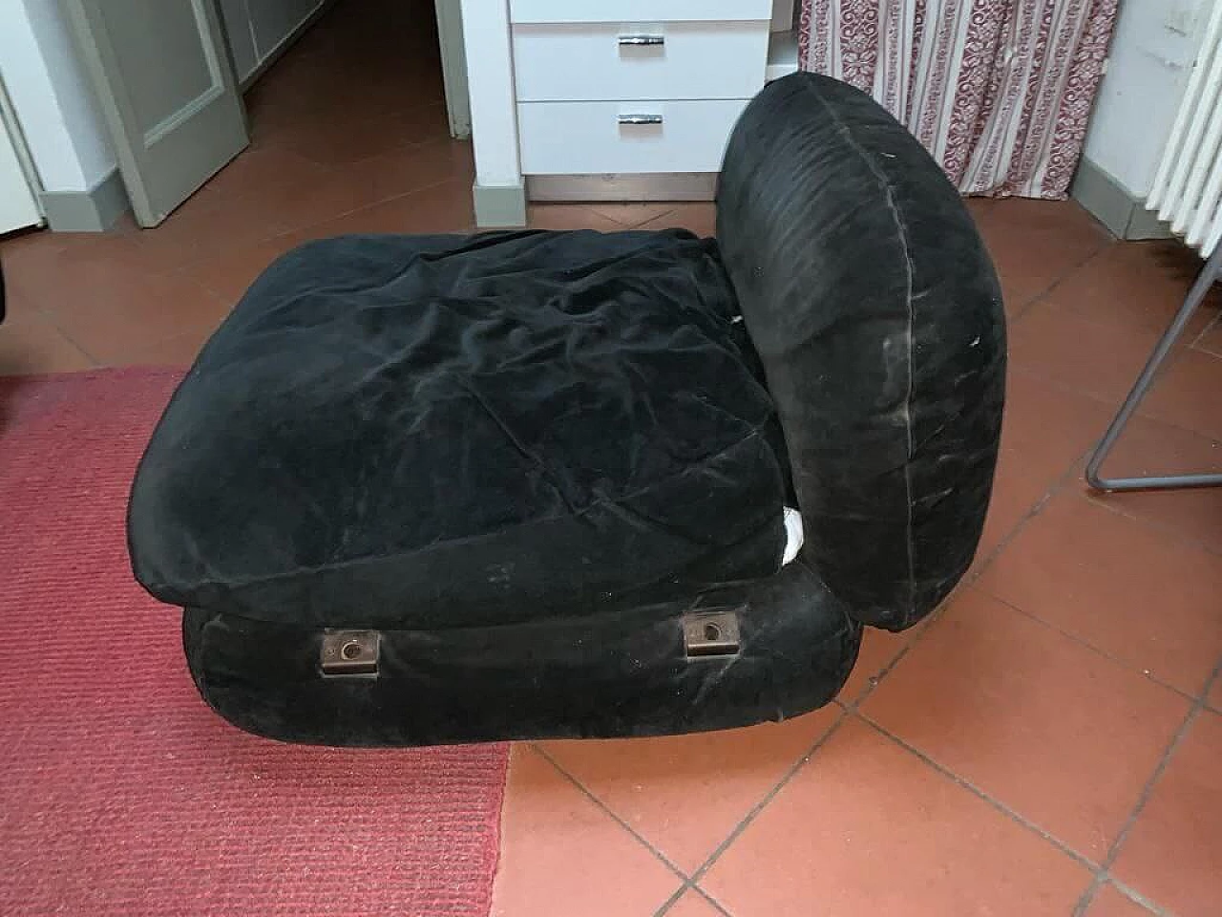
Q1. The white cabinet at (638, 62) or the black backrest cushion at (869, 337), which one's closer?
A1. black backrest cushion

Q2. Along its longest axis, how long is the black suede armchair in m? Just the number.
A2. 0.98

